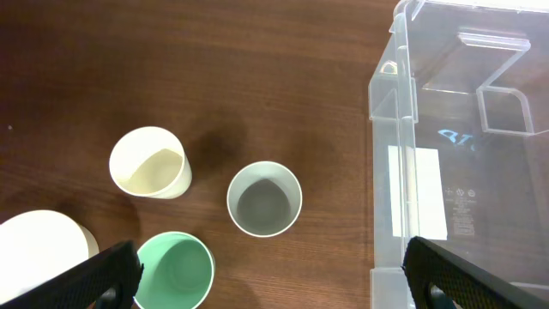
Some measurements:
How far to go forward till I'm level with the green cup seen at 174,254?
about 17.5 centimetres
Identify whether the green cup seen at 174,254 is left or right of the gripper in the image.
left
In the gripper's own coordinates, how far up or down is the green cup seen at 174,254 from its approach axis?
18.1 centimetres down
